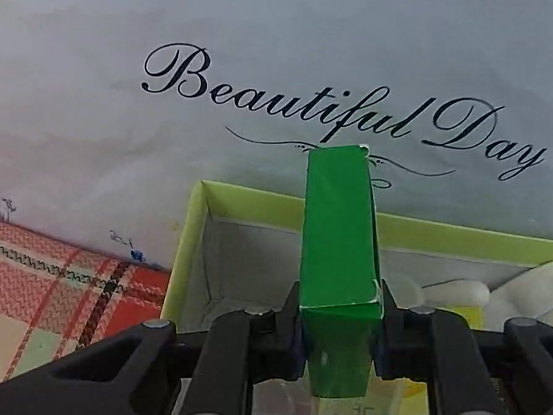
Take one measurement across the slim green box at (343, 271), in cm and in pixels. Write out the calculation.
Real size: about 1.9 cm
Edge pixels: (299, 273), (379, 270)
Size in the image = sqrt((379 - 299)^2 + (273 - 270)^2) = 80 px
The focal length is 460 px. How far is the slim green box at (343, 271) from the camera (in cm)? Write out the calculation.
Distance from the camera = focal length * real size / size in the image = 460 * 1.9 / 80 = 10.9 cm
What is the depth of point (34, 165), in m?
0.21
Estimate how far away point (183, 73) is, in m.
0.17
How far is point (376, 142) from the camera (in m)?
0.19
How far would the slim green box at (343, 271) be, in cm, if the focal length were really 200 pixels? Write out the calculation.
Distance from the camera = focal length * real size / size in the image = 200 * 1.9 / 80 = 4.8 cm
